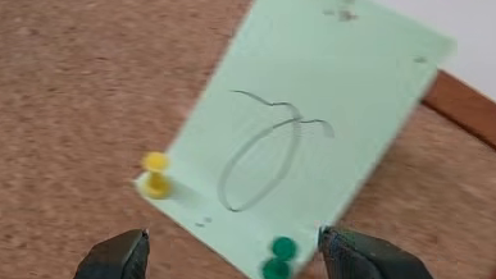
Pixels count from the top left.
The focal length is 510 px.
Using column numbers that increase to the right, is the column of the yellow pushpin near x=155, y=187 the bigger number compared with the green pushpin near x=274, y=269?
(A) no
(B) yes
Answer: A
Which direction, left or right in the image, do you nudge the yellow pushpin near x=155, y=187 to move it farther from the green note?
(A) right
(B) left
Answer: B
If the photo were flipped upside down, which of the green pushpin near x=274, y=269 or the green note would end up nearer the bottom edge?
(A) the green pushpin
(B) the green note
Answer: B
